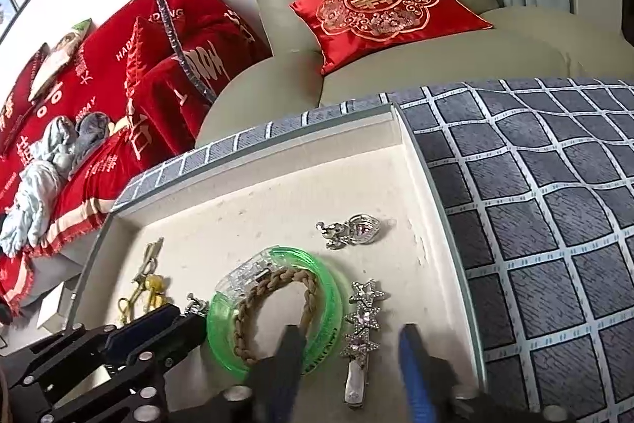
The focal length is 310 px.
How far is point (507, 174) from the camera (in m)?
0.175
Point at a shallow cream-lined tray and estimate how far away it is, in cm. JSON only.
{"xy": [262, 197], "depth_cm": 22.6}
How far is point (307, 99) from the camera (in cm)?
50.6
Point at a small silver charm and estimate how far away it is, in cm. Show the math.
Position in the image: (361, 228)
Edges: (323, 236), (380, 225)
Size in pixels = sqrt((380 - 323)**2 + (236 - 225)**2) = 58 px
True size ~ 3.3 cm
Depth = focal length * true size / size in pixels = 310 * 3.3 / 58 = 17.6 cm
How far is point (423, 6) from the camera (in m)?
0.538
